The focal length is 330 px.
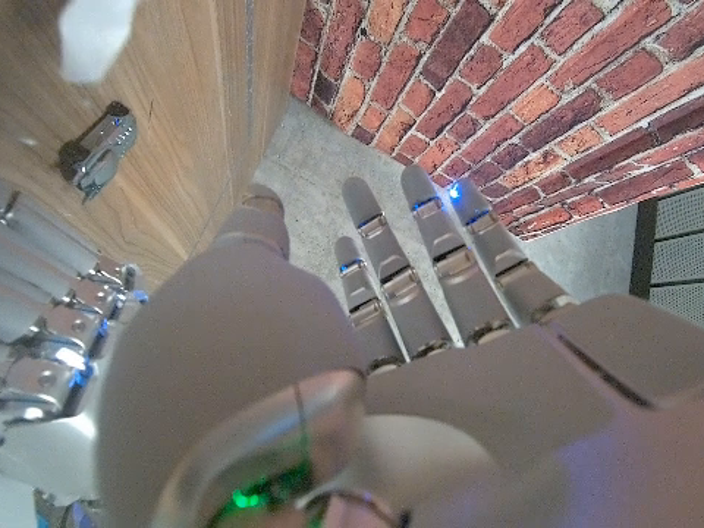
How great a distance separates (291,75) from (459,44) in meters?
0.434

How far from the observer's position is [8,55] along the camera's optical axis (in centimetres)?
16.9

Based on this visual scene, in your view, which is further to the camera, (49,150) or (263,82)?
(263,82)

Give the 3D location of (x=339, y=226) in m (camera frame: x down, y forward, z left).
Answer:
(-0.101, 0.973, 0.033)

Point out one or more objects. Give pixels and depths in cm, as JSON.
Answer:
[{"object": "toy car", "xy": [97, 147], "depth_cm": 23.9}, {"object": "receipt", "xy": [97, 34], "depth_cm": 21.4}]

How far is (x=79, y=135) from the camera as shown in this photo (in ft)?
0.775

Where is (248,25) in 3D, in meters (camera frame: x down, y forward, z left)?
(-0.284, 0.443, 0.132)

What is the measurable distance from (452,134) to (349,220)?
1.178ft

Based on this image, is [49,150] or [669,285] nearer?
[49,150]

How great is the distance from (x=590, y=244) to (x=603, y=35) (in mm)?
985

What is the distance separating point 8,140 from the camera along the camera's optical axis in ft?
0.614

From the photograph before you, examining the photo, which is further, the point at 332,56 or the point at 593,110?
the point at 332,56

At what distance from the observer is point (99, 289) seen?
17.9 cm

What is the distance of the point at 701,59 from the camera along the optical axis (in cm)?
48.1

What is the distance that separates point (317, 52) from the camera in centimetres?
78.3

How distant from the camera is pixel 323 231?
95.8 centimetres

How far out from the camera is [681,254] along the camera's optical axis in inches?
47.77

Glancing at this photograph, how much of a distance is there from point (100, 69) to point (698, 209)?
1.863 meters
